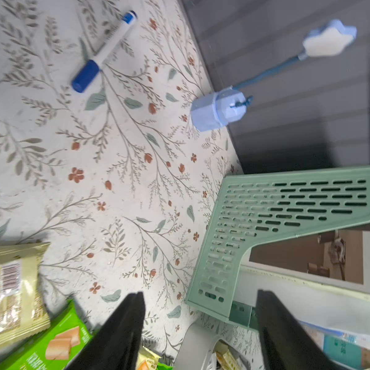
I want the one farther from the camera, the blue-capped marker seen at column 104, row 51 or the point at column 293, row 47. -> the point at column 293, row 47
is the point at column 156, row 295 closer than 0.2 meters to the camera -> no
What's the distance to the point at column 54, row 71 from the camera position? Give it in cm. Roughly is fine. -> 23 centimeters
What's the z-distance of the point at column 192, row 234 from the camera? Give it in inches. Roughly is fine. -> 15 inches
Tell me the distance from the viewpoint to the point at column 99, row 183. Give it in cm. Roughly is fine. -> 27 centimeters
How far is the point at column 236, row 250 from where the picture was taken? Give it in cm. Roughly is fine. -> 36 centimeters
